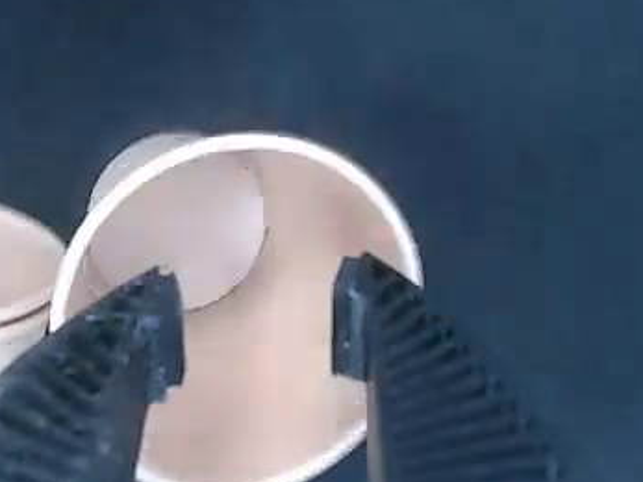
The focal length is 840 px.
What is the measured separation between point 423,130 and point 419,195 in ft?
0.065

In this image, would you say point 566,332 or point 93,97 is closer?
point 93,97

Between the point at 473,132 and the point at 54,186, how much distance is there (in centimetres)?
12.5

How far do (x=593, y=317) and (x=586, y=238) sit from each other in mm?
28

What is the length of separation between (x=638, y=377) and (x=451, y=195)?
0.325 ft

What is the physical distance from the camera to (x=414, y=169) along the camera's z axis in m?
0.255

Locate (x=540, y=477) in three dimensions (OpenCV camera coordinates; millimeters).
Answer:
(22, 24, 93)

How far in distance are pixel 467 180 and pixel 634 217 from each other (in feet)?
0.201

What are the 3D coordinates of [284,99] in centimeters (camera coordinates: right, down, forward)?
(-1.0, -4.0, 23.6)

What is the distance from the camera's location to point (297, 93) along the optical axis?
237mm

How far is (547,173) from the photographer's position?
27.0 centimetres

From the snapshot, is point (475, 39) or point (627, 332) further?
point (627, 332)

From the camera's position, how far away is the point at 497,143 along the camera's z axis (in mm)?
262

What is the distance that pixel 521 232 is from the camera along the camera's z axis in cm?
27.3

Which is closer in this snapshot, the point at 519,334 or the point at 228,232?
the point at 228,232

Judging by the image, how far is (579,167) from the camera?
0.273 metres

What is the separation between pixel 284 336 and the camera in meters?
0.198

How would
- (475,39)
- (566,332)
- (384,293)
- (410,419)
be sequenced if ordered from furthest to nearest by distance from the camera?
1. (566,332)
2. (475,39)
3. (384,293)
4. (410,419)

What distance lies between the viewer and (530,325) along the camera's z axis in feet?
0.934

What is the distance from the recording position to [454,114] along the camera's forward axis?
0.834 ft

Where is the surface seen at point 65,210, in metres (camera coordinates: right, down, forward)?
(-0.070, -0.008, 0.226)

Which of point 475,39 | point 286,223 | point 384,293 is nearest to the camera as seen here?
point 384,293
